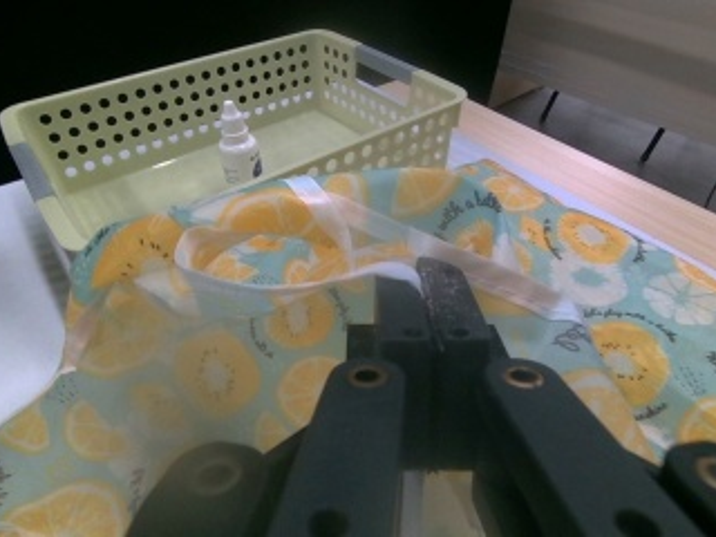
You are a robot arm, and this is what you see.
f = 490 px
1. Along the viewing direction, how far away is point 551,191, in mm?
about 437 millimetres
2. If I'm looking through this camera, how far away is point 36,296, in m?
about 0.342 metres
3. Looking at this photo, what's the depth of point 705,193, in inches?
about 59.0 inches
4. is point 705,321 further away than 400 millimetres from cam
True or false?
false
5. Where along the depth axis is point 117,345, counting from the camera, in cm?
about 18.8 centimetres
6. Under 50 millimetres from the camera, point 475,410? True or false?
false
